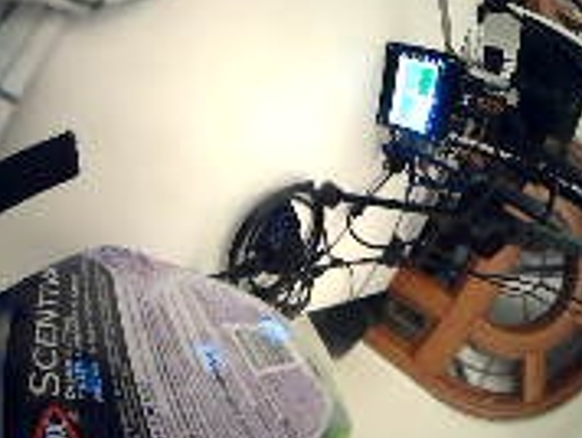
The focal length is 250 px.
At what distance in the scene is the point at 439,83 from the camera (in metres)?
0.291

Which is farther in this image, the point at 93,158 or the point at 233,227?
the point at 233,227

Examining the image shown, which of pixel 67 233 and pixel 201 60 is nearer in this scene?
pixel 67 233

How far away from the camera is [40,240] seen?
0.105m

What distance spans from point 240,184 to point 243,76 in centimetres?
9.3

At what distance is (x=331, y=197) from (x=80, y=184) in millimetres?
282

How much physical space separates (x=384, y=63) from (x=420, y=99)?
74 millimetres

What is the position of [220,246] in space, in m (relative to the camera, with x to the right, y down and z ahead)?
(-0.070, 0.027, 0.238)

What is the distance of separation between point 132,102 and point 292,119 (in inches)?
5.98

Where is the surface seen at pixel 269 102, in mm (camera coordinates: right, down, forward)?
(-17, -103, 211)

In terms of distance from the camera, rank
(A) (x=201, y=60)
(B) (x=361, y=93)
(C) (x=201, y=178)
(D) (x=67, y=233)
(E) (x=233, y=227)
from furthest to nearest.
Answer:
(B) (x=361, y=93) → (E) (x=233, y=227) → (C) (x=201, y=178) → (A) (x=201, y=60) → (D) (x=67, y=233)

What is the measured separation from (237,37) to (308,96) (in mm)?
103

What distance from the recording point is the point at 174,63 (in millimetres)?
136

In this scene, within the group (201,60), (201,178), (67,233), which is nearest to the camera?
(67,233)

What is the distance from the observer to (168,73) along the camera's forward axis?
0.135 meters

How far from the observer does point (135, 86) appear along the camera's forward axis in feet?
0.405

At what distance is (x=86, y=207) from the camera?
12.6 cm

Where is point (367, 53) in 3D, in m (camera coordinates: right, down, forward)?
(0.102, -0.217, 0.288)

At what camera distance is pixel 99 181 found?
5.04 inches

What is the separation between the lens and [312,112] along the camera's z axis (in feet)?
0.850

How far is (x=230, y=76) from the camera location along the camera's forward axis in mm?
171

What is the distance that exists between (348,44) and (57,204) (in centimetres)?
31.3

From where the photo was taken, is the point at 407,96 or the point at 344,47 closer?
the point at 344,47
